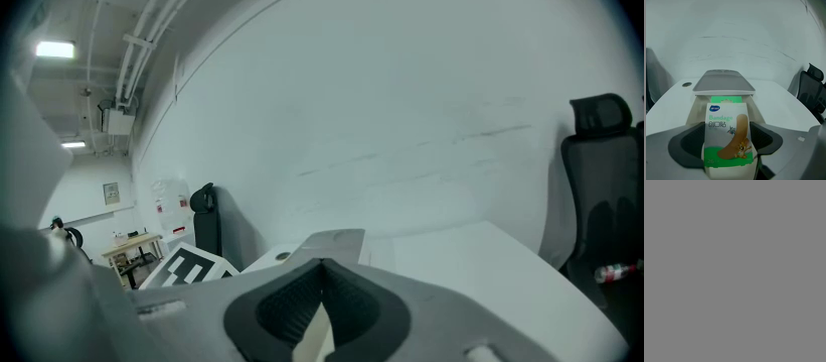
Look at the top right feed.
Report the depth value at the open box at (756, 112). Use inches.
Looks like 5.8 in.
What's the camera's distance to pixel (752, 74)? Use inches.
About 21.6 in from the camera.
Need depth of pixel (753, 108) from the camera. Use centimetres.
16.0 cm, roughly.
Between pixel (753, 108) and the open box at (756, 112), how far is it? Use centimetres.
It comes to 1.5 cm.
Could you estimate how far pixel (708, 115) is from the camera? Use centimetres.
Approximately 8.2 cm.
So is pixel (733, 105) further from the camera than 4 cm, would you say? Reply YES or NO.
YES
